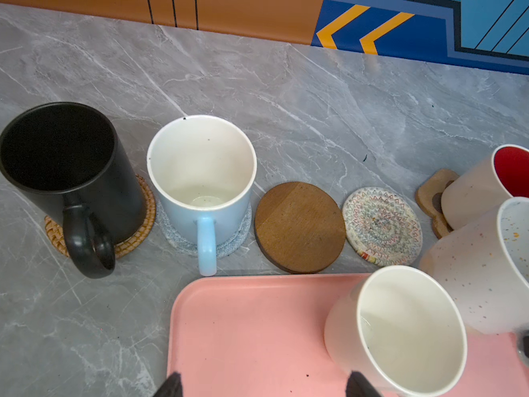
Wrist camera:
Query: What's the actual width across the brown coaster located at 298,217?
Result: 4.3 in or so.
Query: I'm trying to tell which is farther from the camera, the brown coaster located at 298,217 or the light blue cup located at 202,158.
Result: It's the brown coaster.
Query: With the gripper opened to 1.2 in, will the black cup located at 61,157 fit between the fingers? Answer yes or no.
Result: No
